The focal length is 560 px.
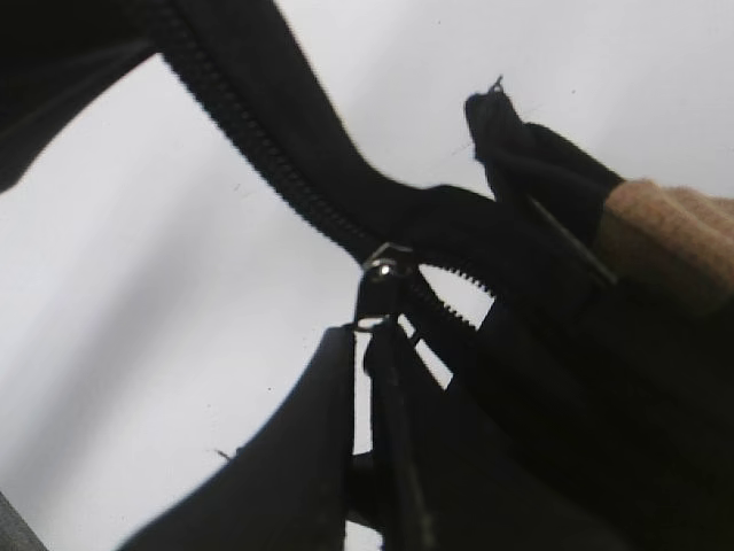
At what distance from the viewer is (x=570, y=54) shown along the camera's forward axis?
0.319m

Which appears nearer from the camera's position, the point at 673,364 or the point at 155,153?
the point at 673,364

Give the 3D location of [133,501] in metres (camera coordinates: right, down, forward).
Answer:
(-0.148, 0.155, 0.357)

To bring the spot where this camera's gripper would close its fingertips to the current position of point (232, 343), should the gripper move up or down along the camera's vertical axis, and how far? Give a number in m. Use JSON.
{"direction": "down", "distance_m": 0.031}

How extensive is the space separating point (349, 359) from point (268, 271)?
0.884 feet

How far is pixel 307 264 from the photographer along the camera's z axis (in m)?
0.352

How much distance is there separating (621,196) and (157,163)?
38.8 centimetres

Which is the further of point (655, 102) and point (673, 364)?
point (655, 102)

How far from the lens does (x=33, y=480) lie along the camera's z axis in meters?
0.394

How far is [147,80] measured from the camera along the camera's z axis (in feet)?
1.503

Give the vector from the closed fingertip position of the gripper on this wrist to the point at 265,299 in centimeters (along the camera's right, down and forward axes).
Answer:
(-6.5, 0.3, 23.7)

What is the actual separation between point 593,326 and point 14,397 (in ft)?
1.471

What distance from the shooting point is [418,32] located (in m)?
0.365

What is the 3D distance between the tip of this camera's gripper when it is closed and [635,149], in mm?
232

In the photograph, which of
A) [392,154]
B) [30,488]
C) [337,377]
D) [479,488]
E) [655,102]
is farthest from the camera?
[30,488]

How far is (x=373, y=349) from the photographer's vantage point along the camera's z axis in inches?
4.19

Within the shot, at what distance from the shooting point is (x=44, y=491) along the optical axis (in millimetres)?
387

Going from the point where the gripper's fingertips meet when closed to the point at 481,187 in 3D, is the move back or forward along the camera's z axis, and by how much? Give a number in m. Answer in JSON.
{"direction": "forward", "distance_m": 0.198}

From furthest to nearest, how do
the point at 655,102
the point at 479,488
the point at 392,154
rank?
the point at 392,154 > the point at 655,102 > the point at 479,488

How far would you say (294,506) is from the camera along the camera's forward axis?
0.062m

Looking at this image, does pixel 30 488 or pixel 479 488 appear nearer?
pixel 479 488

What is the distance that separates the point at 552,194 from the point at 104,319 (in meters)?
0.372

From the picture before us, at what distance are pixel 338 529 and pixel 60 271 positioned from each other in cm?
44.9

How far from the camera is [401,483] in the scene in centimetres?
6.8

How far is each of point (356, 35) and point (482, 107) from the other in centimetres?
29.2

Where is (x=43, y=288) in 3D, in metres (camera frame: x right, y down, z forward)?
(-0.255, 0.027, 0.443)

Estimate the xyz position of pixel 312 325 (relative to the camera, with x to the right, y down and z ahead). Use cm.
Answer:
(-3.4, 4.3, 33.9)
